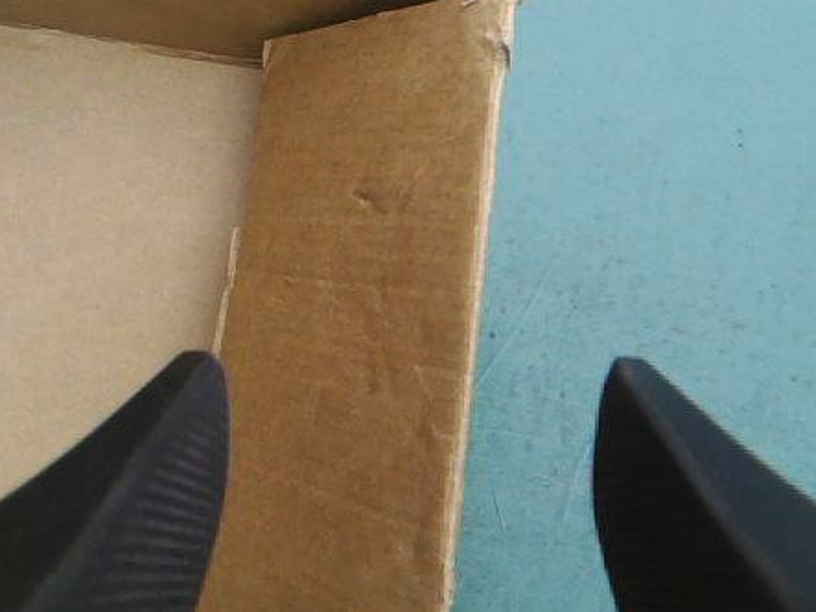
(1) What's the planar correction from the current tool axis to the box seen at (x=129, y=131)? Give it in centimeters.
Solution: 9.5 cm to the left and 2.1 cm down.
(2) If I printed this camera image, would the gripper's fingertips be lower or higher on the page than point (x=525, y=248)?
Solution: Lower.
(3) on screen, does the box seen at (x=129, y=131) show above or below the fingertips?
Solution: Above.
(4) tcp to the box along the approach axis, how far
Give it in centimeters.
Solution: 19.3 cm.
